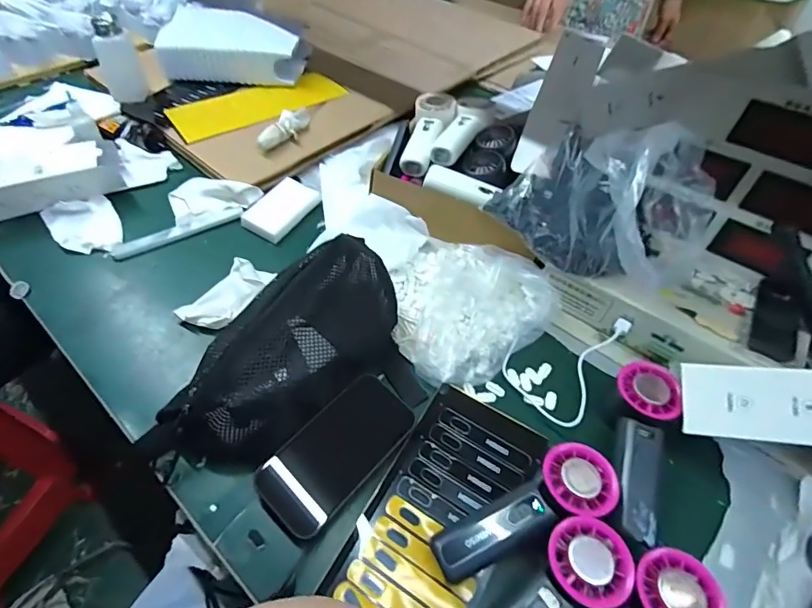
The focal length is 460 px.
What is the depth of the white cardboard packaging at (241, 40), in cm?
85.4
